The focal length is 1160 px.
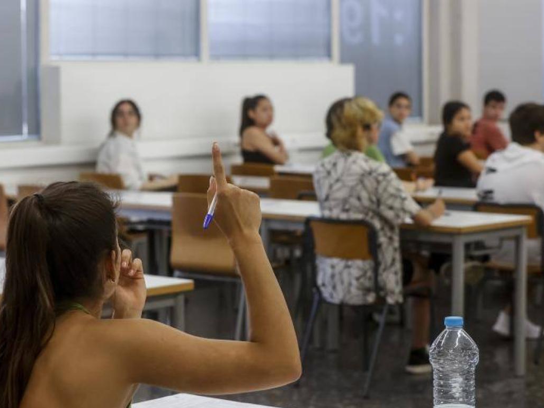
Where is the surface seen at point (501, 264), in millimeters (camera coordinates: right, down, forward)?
(1161, 304, 5856)

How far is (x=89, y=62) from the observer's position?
8.70 metres

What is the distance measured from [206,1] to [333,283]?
194 inches

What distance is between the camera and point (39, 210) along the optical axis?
1.73 meters

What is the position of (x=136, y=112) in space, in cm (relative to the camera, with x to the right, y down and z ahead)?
(-98, -66, 834)

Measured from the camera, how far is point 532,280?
5833 millimetres

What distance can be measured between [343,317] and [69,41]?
3.26 m

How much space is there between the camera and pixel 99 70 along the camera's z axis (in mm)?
8675

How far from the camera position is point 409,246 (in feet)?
19.3

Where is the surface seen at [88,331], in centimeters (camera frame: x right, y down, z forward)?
(-28, 19, 174)

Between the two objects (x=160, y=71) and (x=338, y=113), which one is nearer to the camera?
(x=338, y=113)

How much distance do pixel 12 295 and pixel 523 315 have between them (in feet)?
13.5

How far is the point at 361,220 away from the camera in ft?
16.8

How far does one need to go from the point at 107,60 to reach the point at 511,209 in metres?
4.21

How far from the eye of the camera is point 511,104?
517 inches

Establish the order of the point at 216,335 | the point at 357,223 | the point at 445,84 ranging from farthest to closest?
the point at 445,84 > the point at 216,335 > the point at 357,223

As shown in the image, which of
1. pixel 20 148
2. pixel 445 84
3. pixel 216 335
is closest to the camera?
pixel 216 335

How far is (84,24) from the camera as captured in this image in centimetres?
882

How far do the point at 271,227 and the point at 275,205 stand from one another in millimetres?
345

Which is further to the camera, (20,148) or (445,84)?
(445,84)

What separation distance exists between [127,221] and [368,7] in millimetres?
5262

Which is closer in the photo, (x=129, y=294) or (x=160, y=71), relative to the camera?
(x=129, y=294)

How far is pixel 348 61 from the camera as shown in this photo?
451 inches
